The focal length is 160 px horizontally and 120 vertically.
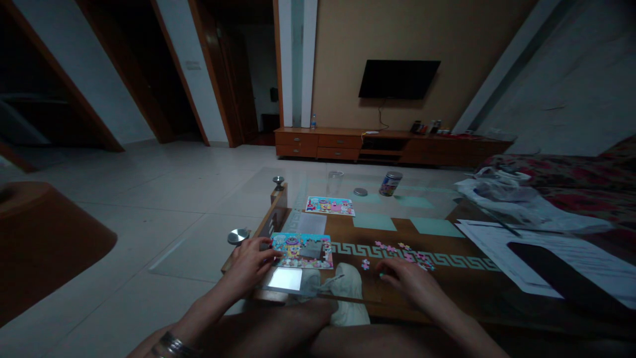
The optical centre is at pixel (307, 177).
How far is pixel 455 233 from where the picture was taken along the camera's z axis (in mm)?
443

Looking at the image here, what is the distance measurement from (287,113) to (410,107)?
140.2cm

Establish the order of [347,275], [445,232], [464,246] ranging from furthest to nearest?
[464,246] → [347,275] → [445,232]

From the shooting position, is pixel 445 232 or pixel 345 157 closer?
pixel 445 232

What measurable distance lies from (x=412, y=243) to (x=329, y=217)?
1.316 feet

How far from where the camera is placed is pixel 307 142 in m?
1.695

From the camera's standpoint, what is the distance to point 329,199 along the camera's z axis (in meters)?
0.565

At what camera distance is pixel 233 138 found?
2.312m

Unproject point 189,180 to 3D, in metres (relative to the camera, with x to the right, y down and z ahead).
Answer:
(-1.058, 0.040, 1.386)

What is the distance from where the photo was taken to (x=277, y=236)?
0.399 m

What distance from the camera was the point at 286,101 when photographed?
1760 mm

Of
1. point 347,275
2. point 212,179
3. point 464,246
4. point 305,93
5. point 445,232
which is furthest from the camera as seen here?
point 305,93

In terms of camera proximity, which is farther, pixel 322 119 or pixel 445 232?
pixel 322 119

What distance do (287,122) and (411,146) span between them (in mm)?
1472

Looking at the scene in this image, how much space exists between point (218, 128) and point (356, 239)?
93.94 inches

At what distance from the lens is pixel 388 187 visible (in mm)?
577

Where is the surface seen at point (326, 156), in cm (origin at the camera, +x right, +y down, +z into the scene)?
(22.4, -31.7, 182.8)

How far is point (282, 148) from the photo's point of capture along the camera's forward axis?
69.72 inches

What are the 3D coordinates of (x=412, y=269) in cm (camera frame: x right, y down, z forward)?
(18.1, 21.0, 26.6)

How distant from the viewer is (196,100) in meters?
1.890

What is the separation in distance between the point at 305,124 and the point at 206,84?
49.08 inches

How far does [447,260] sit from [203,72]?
8.441 feet

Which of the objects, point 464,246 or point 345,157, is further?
point 345,157
